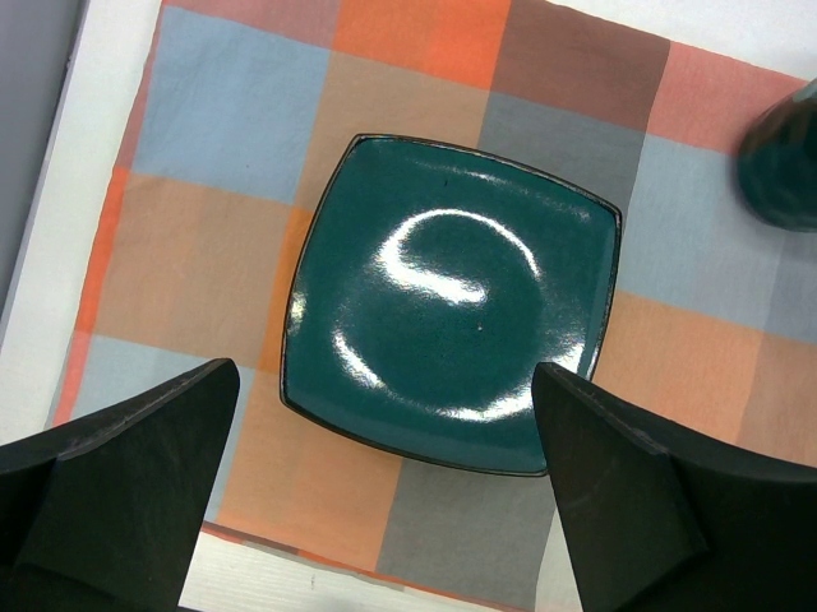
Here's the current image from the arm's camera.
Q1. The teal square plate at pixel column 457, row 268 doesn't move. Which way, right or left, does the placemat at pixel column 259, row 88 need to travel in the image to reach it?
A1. right

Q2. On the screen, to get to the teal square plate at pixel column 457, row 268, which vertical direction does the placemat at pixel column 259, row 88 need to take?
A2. down

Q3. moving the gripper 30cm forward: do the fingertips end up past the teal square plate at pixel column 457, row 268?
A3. yes

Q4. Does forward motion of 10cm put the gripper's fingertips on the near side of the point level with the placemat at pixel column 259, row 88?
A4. yes

